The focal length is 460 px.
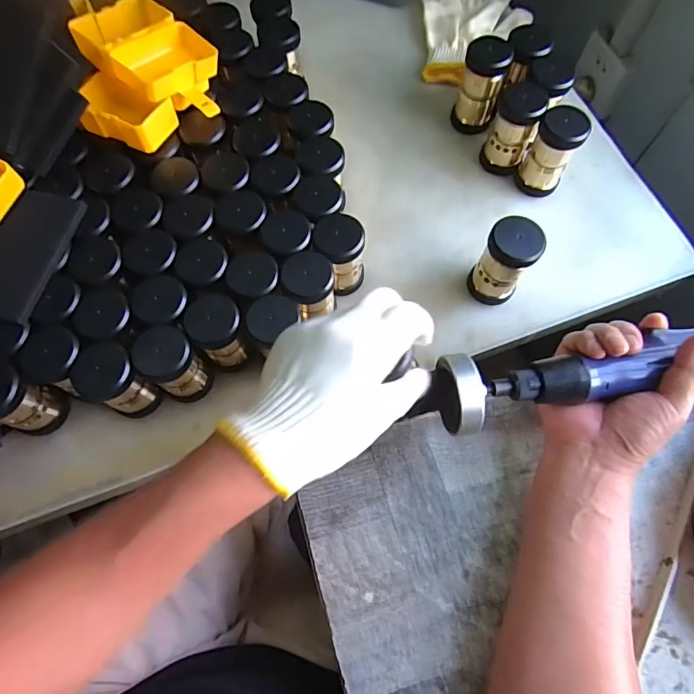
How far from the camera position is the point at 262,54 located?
1.611ft

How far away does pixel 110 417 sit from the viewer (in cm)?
41.3

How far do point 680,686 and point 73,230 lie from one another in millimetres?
601

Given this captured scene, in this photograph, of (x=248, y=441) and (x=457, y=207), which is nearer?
(x=248, y=441)

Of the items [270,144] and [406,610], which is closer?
[406,610]

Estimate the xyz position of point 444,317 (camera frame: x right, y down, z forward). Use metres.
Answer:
(0.096, -0.029, 0.447)

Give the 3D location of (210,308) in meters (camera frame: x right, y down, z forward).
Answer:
(-0.111, -0.032, 0.372)

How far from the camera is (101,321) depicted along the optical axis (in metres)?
0.37

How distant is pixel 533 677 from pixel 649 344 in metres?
0.25

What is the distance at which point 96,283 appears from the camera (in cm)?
38.1

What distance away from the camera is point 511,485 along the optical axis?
386 millimetres

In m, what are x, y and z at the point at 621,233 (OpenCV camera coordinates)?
(0.293, -0.121, 0.485)

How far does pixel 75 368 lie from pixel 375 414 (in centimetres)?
23.6

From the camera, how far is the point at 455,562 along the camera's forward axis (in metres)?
0.37

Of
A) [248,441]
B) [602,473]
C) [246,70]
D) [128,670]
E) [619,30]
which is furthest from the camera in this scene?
[619,30]

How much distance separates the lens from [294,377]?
0.29 m

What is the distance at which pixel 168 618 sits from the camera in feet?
1.37

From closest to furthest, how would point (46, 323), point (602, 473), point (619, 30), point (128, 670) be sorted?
1. point (602, 473)
2. point (46, 323)
3. point (128, 670)
4. point (619, 30)

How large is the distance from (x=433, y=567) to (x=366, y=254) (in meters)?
0.30

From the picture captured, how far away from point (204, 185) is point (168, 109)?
77 mm

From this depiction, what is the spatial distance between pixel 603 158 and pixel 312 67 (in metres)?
0.35

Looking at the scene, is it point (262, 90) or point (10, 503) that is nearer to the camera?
point (10, 503)

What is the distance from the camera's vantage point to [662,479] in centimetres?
38.5
